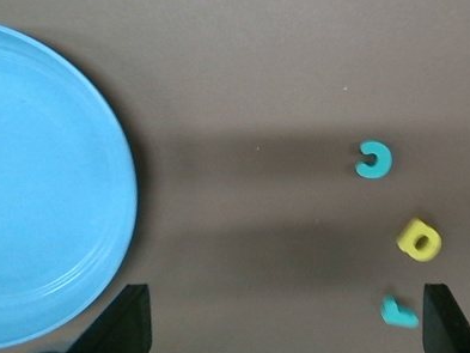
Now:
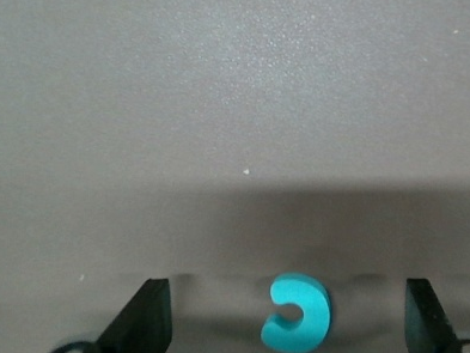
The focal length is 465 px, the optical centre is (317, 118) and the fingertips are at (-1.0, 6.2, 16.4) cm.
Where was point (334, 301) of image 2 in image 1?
[394, 153]
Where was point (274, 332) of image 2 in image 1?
[363, 168]
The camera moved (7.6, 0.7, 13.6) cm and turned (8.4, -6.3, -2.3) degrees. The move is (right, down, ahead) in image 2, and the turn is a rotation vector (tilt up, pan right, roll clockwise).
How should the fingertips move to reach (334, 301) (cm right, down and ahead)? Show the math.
In image 1: (394, 153)
Lens distortion: small
With the camera's turn undone = (394, 153) rotated by (-8.4, 6.3, 2.3) degrees = (447, 229)
Shift in x = 447 - 334 = 113 px
Pixels from centre = 447 - 317 = 130 px
Depth = (focal length * move right - pixels from centre * move ahead) / shift = (465 * 7.6 - 130 * 13.6) / 113 = (3534 - 1768) / 113 = 1766 / 113 = 15.6 cm
Right of the camera = (x - centre x) * depth / focal length = (334 - 317) * 15.6 / 465 = 0.6 cm
Down from the camera = (y - centre y) * depth / focal length = (301 - 118) * 15.6 / 465 = 6.1 cm
From the fingertips = (right, down, depth) - fingertips = (0.6, 6.1, 15.6) - (-1.0, 6.2, 16.4) = (1.6, -0.1, -0.8) cm
Between the fingers? yes
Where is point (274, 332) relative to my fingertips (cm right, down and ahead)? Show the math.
In image 1: (363, 168)
Lens distortion: small
With the camera's turn undone = (363, 168) rotated by (-8.4, 6.3, 2.3) degrees = (414, 243)
Shift in x = 414 - 274 = 140 px
Pixels from centre = 414 - 317 = 97 px
Depth = (focal length * move right - pixels from centre * move ahead) / shift = (465 * 7.6 - 97 * 13.6) / 140 = (3534 - 1319.2) / 140 = 2214.8 / 140 = 15.8 cm
Right of the camera = (x - centre x) * depth / focal length = (274 - 317) * 15.8 / 465 = -1.5 cm
Down from the camera = (y - centre y) * depth / focal length = (332 - 118) * 15.8 / 465 = 7.3 cm
From the fingertips = (right, down, depth) - fingertips = (-1.5, 7.3, 15.8) - (-1.0, 6.2, 16.4) = (-0.5, 1.1, -0.6) cm
Between the fingers? maybe
